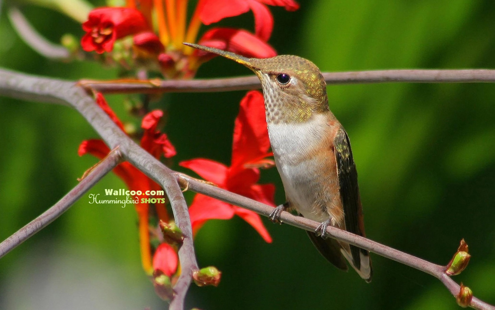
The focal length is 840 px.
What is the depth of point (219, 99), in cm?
28.2
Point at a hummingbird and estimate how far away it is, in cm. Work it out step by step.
Position in the image: (309, 154)
Edges: (271, 59), (366, 281)
Span in the image = sqrt((366 - 271)**2 + (281 - 59)**2) = 241 px
Real span ~ 6.1 cm
Depth = focal length * real span / span in the image = 840 * 6.1 / 241 = 21.3 cm
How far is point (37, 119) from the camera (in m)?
0.281
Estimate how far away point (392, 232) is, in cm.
26.5
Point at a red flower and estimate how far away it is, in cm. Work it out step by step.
Position in the image: (135, 174)
Edges: (98, 92), (152, 271)
Span in the image = sqrt((152 - 98)**2 + (271 - 92)**2) = 187 px
Real span ~ 4.6 cm
Depth = focal length * real span / span in the image = 840 * 4.6 / 187 = 20.7 cm
